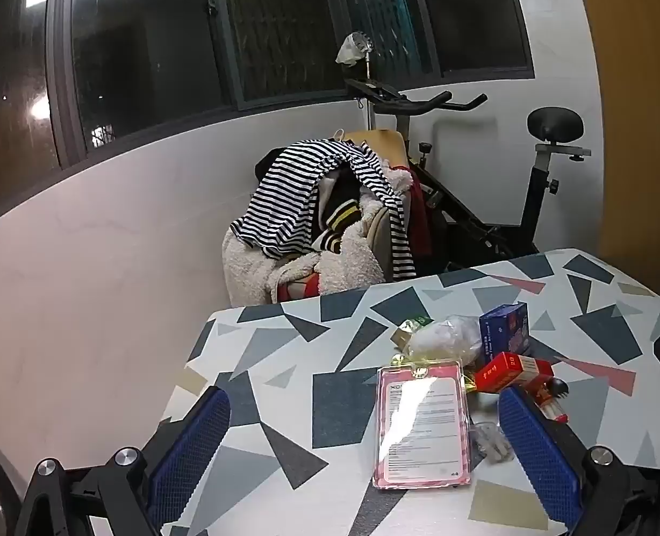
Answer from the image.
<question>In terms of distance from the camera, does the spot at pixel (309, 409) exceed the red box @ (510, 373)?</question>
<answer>yes</answer>
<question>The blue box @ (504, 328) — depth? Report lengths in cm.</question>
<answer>36.0</answer>
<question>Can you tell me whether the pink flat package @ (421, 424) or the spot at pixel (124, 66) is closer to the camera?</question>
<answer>pink flat package @ (421, 424)</answer>
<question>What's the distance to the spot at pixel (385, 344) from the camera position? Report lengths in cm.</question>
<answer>53.6</answer>
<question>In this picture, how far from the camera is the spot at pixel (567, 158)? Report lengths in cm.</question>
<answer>101.4</answer>
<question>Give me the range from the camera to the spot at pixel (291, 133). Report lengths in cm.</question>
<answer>134.3</answer>
